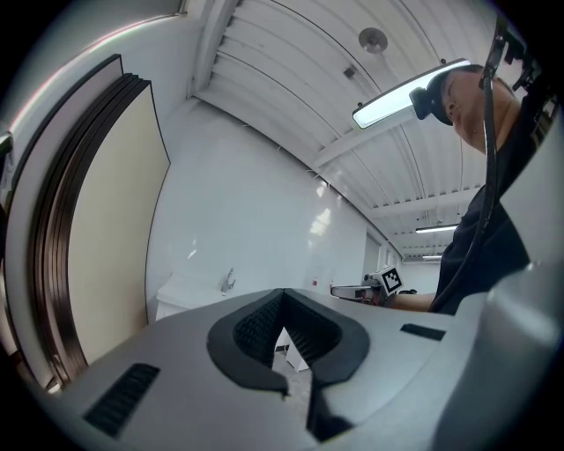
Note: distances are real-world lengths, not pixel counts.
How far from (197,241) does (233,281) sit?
0.556 m

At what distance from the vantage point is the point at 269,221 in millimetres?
1628

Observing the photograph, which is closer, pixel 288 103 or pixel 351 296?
pixel 351 296

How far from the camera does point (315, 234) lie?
2.017 meters

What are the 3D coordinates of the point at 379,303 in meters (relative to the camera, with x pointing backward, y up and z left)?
(-0.289, -0.215, -0.272)

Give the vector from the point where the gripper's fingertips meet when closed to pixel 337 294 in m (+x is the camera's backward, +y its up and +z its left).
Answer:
(-0.246, -0.152, -0.158)

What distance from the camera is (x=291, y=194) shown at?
6.118ft

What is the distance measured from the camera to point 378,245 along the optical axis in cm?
381.4

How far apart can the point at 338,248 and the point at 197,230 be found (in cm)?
222.7

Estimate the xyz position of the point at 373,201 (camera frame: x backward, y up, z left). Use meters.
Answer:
(-2.583, 0.562, -2.031)

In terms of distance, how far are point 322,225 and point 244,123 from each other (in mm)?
1981

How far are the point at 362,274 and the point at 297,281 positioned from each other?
2.015 m

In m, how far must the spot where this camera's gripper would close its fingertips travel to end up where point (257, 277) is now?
1.481

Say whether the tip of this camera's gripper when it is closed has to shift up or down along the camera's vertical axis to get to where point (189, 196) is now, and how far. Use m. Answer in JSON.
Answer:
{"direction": "up", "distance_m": 0.355}

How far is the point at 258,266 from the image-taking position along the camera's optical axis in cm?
148.3

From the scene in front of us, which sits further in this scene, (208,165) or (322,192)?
(322,192)

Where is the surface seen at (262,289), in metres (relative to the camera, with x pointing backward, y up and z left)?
(-1.464, -0.743, 0.232)

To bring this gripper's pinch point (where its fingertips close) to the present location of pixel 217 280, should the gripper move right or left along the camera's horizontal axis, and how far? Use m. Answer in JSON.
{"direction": "left", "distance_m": 0.670}

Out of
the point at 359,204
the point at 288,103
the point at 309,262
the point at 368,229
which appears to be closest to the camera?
the point at 288,103

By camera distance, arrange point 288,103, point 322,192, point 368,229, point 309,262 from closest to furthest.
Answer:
point 288,103 < point 309,262 < point 322,192 < point 368,229

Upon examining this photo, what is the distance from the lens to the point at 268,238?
5.225ft

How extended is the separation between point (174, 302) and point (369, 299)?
993mm

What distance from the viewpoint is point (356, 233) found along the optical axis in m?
2.743

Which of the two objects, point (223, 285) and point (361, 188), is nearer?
point (223, 285)

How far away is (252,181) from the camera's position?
1568 mm

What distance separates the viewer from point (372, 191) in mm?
2316

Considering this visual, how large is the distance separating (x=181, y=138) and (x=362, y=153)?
2.395m
